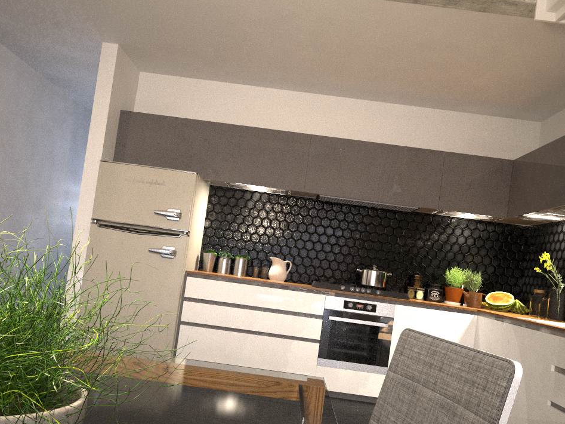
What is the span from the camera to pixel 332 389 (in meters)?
4.31

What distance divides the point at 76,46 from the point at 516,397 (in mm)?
4537

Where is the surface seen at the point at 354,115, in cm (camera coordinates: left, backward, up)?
(-69, -517, 93)

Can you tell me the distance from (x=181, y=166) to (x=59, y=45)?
1.54 m

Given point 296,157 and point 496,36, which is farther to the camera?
point 296,157

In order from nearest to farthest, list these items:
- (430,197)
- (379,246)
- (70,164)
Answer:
(430,197) < (379,246) < (70,164)

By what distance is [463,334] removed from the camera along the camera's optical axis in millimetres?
4342

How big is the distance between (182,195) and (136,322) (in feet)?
3.65

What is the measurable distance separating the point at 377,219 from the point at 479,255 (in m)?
1.02

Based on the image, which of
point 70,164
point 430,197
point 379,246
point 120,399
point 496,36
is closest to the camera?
point 120,399

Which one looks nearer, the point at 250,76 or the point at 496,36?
the point at 496,36

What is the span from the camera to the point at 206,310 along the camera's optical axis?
173 inches

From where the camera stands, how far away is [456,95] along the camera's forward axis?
4.74 m

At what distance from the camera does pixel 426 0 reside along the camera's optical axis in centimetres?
325

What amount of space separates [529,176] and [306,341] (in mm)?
2285

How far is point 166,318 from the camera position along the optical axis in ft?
14.1

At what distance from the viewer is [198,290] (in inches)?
174

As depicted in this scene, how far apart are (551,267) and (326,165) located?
6.63 feet

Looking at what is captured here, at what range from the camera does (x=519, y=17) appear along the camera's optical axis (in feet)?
10.9

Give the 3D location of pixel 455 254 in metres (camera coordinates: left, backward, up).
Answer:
(-1.64, -5.00, -0.40)

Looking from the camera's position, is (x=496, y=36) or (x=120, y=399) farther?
(x=496, y=36)

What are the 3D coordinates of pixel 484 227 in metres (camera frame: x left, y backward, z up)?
(-1.92, -5.03, -0.15)

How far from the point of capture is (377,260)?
16.4 ft
